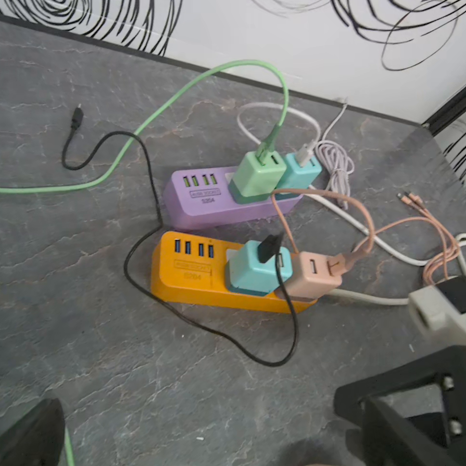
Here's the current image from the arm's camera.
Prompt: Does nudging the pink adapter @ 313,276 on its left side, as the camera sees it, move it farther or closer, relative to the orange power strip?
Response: Farther.

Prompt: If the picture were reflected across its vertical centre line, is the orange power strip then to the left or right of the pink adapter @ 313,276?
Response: Right.

